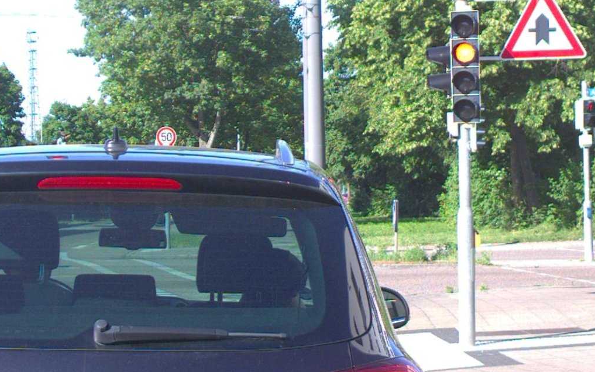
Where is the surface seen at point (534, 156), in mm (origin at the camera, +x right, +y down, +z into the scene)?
(6109, -751, 51936)

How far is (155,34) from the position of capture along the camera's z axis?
70.0m

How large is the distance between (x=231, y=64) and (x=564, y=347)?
4948cm

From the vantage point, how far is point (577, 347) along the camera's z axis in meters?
19.0

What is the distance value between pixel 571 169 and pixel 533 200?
5.85 ft

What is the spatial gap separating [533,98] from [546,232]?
3.38 meters

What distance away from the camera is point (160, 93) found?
7355 centimetres

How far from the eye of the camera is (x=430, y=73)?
4961 cm

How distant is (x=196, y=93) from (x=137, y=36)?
2.77 meters

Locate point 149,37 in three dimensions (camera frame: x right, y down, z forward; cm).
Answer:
(-494, -495, 6686)

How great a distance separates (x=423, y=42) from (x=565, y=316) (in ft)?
89.7

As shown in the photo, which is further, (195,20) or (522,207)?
(195,20)

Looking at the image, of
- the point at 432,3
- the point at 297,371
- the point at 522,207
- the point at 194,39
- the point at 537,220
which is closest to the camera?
the point at 297,371

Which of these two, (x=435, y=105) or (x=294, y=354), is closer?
(x=294, y=354)

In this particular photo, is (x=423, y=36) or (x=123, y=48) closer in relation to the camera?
(x=423, y=36)

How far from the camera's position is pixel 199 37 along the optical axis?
6681cm

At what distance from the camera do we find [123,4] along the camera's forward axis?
68095mm

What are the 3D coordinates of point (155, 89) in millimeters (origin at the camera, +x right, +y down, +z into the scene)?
(-4944, -3337, 70058)

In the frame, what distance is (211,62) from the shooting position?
220 feet

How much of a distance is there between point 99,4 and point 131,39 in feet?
14.2

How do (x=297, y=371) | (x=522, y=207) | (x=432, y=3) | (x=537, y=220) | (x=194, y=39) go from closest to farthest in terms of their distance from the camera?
1. (x=297, y=371)
2. (x=432, y=3)
3. (x=537, y=220)
4. (x=522, y=207)
5. (x=194, y=39)

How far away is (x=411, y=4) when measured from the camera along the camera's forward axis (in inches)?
1923

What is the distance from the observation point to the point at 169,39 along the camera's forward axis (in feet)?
224
